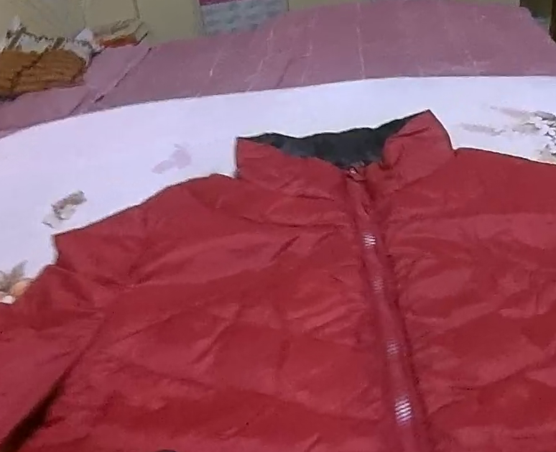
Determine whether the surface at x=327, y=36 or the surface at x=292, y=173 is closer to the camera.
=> the surface at x=292, y=173
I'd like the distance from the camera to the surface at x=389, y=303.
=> 30.4 cm
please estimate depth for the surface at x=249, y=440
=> 23.9 cm
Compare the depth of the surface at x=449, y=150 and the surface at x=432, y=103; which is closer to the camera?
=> the surface at x=449, y=150
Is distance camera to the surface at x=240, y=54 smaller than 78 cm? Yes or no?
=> no
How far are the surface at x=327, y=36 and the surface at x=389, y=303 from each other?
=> 145.8 cm
